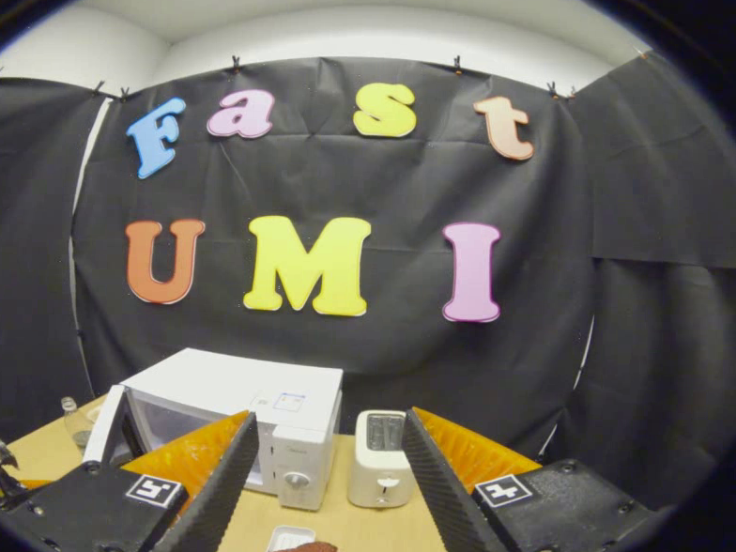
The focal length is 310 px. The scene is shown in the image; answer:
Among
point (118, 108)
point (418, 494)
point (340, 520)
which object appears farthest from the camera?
point (118, 108)

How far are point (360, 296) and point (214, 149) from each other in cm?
72.7

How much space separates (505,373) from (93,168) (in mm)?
1824

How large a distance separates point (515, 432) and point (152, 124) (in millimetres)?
1891

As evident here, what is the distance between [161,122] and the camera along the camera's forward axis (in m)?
0.829

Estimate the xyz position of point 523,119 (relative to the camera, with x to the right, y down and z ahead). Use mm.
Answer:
(584, -641, 838)

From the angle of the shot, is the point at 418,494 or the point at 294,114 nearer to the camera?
the point at 418,494

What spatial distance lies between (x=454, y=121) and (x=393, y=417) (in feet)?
3.269

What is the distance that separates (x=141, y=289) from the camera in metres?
0.816

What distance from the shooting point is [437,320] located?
2.762 ft

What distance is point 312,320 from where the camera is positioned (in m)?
0.849

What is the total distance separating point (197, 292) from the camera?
0.829 meters

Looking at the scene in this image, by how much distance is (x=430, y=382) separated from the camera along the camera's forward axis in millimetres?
840

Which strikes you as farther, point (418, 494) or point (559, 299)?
point (559, 299)

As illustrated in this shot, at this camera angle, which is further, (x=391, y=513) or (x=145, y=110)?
(x=145, y=110)

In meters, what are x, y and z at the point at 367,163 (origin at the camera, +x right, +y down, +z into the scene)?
(0.009, -0.387, 0.861)

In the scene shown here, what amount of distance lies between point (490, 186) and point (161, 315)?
1.168 m

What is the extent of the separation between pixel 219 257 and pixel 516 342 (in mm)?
959

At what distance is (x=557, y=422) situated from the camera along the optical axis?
832 mm

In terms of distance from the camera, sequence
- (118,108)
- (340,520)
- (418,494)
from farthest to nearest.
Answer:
(118,108)
(418,494)
(340,520)

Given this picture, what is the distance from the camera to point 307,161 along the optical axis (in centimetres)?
86.3

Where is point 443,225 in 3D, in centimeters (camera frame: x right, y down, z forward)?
(22.4, -16.8, 85.6)

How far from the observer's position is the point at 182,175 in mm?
825
